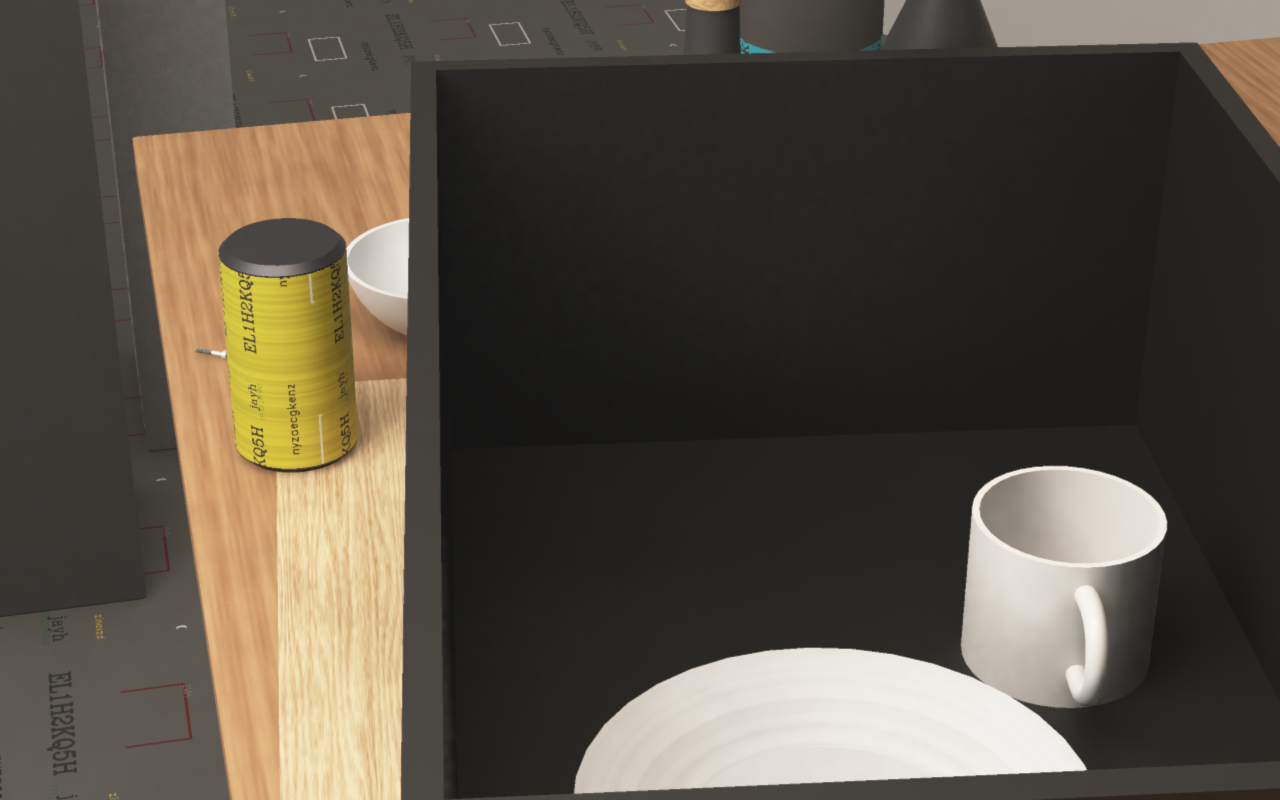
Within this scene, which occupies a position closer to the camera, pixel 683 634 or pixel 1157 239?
pixel 683 634

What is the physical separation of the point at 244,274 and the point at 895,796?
62.4 cm

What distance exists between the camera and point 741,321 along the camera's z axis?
127.5 centimetres

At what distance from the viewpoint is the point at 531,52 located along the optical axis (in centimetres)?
412.8

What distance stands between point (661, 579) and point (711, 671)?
115 mm

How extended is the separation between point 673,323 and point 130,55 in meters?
1.573

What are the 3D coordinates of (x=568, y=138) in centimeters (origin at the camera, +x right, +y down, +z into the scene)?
(-3.6, -13.2, 121.7)

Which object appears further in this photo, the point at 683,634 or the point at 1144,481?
the point at 1144,481

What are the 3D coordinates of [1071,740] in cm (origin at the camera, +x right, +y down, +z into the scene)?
(19.2, 15.2, 107.5)

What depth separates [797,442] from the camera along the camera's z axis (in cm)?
130.6

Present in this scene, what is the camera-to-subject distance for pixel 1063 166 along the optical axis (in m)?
1.246

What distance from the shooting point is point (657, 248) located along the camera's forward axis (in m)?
1.250

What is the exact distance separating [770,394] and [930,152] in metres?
0.159

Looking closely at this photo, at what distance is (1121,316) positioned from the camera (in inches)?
50.84

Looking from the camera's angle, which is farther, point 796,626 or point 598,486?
point 598,486

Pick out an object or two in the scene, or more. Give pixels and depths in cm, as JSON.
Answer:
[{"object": "can", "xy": [289, 344], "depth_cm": 124.1}]

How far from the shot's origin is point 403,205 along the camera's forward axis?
158.4cm

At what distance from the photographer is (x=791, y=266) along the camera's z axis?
1.262 metres
